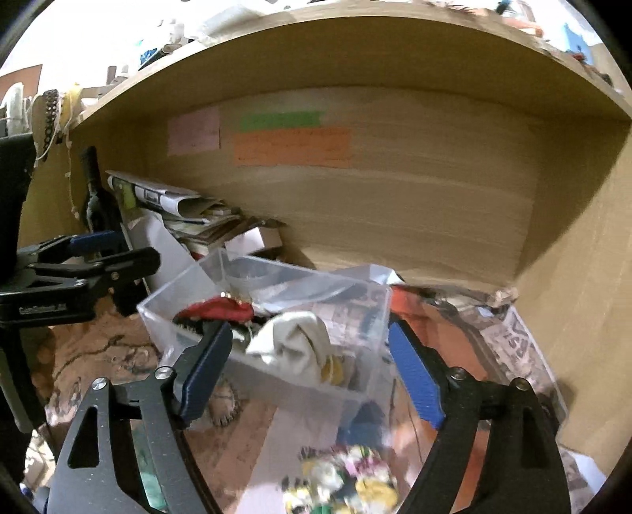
Estimate depth: the point at (314, 222). (in m) Answer in a sentence.

From the lens, the point at (314, 222) is about 0.407 m away.

whats closer to the camera the point at (365, 125) or the white rolled sock located at (292, 339)
Answer in a sentence.

For the point at (365, 125) versus the white rolled sock located at (292, 339), closer to the camera is the white rolled sock located at (292, 339).

How far into the scene is the point at (142, 135), counting from the camera? (in m) Answer in a sentence.

The camera is separated from the point at (142, 135) by 0.414 m.

distance from the white rolled sock located at (292, 339) to the point at (231, 131)? (in m) Answer in a sentence.

The white rolled sock located at (292, 339) and the point at (231, 131) sit about 0.366 m from each other.

does the point at (231, 131) sit closer to the lens than the point at (461, 109) does

no

How far is the point at (213, 151) to the point at (142, 135)? (in m) Answer in a sentence.

Measured point to point, the point at (213, 151) and the point at (142, 135) are 0.228 m apart.

